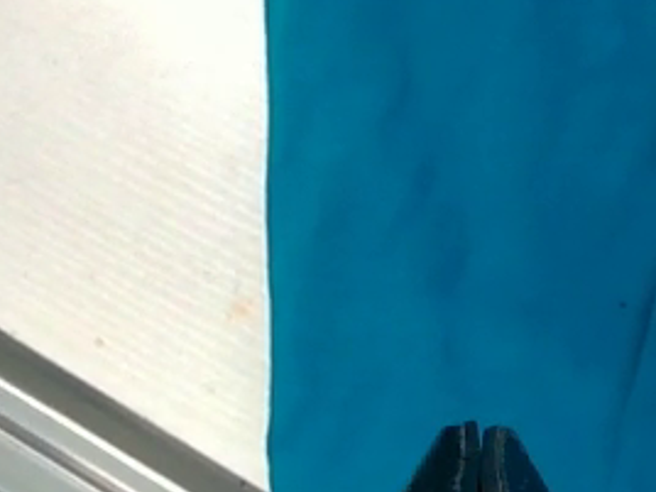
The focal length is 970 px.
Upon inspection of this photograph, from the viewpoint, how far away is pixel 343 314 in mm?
218

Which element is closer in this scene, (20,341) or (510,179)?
(510,179)

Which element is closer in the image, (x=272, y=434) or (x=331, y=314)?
(x=331, y=314)

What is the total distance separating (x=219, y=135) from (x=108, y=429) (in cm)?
9.8

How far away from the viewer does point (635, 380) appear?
0.187m

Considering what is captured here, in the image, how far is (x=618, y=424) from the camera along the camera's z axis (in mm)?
192

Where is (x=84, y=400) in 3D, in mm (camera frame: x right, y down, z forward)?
(-67, 43, 278)

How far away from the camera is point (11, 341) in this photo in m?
0.283

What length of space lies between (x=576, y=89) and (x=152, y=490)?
0.169 m

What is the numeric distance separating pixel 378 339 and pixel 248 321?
0.131ft

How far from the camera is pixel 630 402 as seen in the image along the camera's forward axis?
7.43 inches

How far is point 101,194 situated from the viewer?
0.250 meters

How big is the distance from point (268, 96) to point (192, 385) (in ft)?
0.286

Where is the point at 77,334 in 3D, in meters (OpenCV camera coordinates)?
(-0.066, 0.024, 0.271)

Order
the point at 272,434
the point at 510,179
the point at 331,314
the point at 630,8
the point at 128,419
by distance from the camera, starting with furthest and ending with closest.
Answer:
1. the point at 128,419
2. the point at 272,434
3. the point at 331,314
4. the point at 510,179
5. the point at 630,8

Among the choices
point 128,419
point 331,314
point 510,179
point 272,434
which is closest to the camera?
point 510,179

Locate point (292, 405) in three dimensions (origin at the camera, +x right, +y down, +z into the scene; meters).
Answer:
(-0.008, 0.039, 0.237)

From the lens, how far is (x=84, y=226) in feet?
0.840

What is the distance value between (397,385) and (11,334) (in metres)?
0.121

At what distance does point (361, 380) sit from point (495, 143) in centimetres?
6.7

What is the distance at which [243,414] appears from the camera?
0.832ft

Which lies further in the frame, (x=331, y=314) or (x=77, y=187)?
(x=77, y=187)

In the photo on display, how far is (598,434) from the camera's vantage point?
0.195 m
